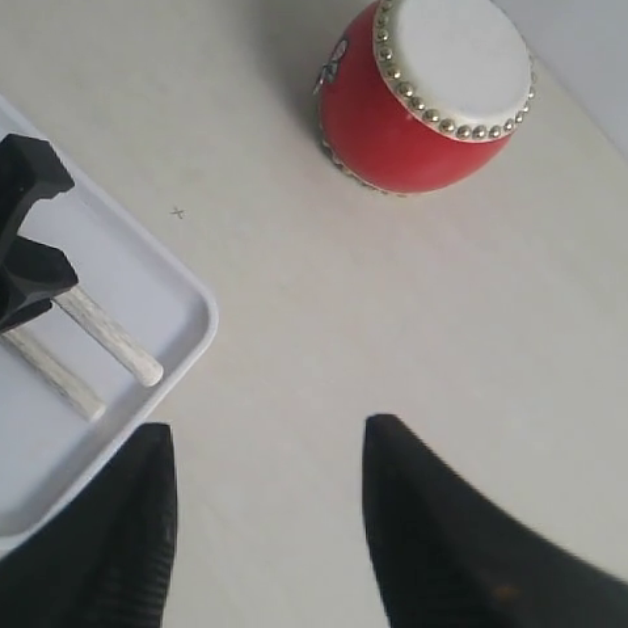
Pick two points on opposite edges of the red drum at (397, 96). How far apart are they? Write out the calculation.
True size ≈ 14.3 cm
Edges: (319, 96), (532, 96)
Size in pixels = 532 - 319 = 213 px
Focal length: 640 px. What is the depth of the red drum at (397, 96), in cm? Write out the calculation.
Depth = focal length * true size / size in pixels = 640 * 14.3 / 213 = 43.0 cm
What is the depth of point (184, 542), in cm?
38.0
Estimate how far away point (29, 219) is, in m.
0.404
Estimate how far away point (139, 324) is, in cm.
40.7
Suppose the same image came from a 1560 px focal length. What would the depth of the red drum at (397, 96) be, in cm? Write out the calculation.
Depth = focal length * true size / size in pixels = 1560 * 14.3 / 213 = 104.7 cm
